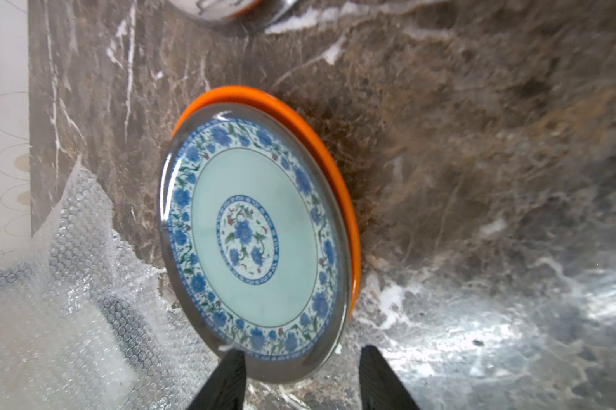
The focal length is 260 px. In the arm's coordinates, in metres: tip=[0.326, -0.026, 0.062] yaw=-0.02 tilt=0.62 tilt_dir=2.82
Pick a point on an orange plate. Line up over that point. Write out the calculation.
Orange plate: at (231, 94)
Where the gripper would land: (339, 316)
Offset right in the picture ≈ -0.064 m
Offset up in the picture ≈ 0.092 m
Picture right, in the arm's axes = (cos(yaw), sin(yaw)) = (cos(-0.02), sin(-0.02)) = (1.000, -0.020)
Picture up, in the arm's axes = (-sin(yaw), cos(yaw)) = (0.020, 1.000)
Move = offset right · picture right + offset up · picture up = -0.064 · (1.000, -0.020) + 0.092 · (0.020, 1.000) = (-0.062, 0.093) m
Target = tip + move = (0.326, -0.026) + (-0.062, 0.093) = (0.264, 0.067) m
Distance to move = √((-0.062)² + 0.093²) = 0.112 m
Already lined up (within 0.02 m)? 0.112 ≥ 0.02, so no
